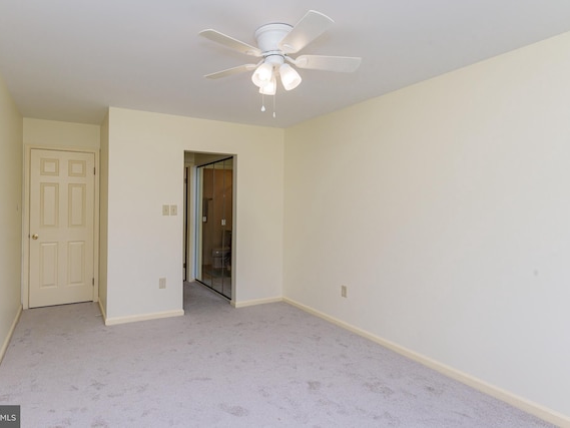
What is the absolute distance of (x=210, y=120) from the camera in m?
4.36

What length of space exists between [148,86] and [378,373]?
305cm

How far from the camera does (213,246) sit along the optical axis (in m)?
5.55

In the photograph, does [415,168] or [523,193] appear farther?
[415,168]

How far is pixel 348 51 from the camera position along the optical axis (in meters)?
2.47

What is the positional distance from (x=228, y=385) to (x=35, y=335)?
7.25ft

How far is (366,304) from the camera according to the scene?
11.9ft

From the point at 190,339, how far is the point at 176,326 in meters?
0.44

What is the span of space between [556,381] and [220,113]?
3.68 metres

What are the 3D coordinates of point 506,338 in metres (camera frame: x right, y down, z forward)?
(1.50, 0.85, 2.52)

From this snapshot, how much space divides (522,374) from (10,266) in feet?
14.4

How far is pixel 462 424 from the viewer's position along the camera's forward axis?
7.28ft

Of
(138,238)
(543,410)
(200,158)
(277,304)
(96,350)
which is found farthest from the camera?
(200,158)

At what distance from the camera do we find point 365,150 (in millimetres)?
3644

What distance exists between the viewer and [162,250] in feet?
13.6

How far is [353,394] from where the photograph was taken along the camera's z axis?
253cm

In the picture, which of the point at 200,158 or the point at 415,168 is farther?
the point at 200,158

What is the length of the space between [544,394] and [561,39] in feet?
7.17

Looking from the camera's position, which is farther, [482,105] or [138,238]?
[138,238]

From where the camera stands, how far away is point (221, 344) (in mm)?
3363

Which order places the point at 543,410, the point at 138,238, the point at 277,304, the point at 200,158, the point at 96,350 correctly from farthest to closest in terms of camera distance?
the point at 200,158 > the point at 277,304 > the point at 138,238 > the point at 96,350 > the point at 543,410

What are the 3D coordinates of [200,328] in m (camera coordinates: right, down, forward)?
(-0.89, 1.20, 3.79)

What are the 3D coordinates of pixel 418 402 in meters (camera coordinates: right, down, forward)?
(0.89, 1.26, 2.45)
